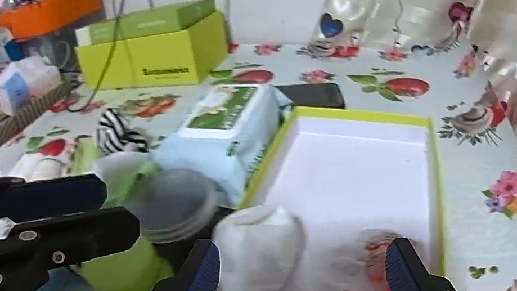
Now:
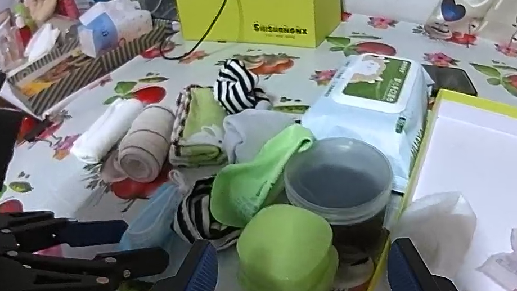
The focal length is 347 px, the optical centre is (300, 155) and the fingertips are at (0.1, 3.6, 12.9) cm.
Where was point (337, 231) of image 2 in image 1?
[163, 249]
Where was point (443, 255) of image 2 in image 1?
[260, 264]
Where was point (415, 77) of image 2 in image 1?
[259, 101]
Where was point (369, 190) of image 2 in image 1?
[189, 211]
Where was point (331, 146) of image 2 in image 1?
[164, 177]
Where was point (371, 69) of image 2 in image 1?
[218, 100]
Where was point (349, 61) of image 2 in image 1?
[204, 95]
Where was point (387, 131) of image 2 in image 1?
[219, 157]
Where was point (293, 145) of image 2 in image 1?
[130, 181]
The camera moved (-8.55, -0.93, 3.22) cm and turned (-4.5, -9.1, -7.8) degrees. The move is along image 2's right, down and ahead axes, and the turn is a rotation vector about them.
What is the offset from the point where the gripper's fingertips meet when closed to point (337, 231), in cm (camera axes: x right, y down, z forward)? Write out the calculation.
Match in image 1: (163, 249)
Lens distortion: too large to triangulate
Estimated depth ≈ 20.6 cm
Right of the camera = (x - centre x) · depth / focal length = (337 - 300) · 20.6 / 347 = 2.2 cm
Down from the camera = (y - centre y) · depth / focal length = (231 - 155) · 20.6 / 347 = 4.5 cm
From the fingertips = (right, down, depth) - fingertips = (2.2, 4.5, 20.6) - (0.1, 3.6, 12.9) = (2.1, 0.9, 7.7) cm
Between the fingers? no
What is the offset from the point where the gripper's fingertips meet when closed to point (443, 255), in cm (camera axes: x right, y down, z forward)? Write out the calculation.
Match in image 1: (260, 264)
Lens distortion: too large to triangulate
Estimated depth ≈ 17.6 cm
Right of the camera ≈ 8.0 cm
Down from the camera ≈ 5.6 cm
From the fingertips = (right, down, depth) - fingertips = (8.0, 5.6, 17.6) - (0.1, 3.6, 12.9) = (7.9, 2.0, 4.7) cm
Between the fingers? no
